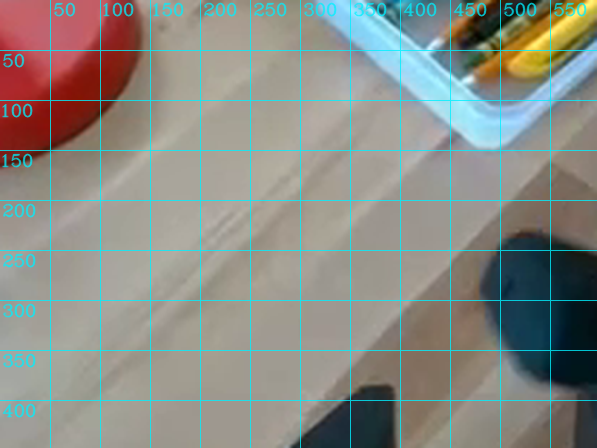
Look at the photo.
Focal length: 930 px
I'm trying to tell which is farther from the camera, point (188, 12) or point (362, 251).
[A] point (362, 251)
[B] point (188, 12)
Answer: B
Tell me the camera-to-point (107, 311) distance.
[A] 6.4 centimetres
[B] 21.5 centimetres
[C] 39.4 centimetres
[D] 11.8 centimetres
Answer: C
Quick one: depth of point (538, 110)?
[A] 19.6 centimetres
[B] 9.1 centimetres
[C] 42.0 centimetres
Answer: C
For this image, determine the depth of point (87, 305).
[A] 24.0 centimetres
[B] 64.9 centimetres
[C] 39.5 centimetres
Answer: C
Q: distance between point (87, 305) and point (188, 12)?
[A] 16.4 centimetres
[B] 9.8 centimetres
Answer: A
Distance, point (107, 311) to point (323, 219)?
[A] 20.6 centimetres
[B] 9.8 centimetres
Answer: B
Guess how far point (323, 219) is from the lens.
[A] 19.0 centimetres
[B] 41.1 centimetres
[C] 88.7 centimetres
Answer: B
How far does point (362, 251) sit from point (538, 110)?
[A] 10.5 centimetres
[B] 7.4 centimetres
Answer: A
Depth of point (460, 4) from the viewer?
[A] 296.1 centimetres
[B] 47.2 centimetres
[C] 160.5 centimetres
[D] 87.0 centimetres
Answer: B
